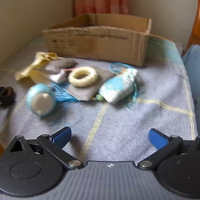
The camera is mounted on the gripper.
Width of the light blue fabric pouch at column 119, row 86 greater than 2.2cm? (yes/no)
Yes.

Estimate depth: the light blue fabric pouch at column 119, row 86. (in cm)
18cm.

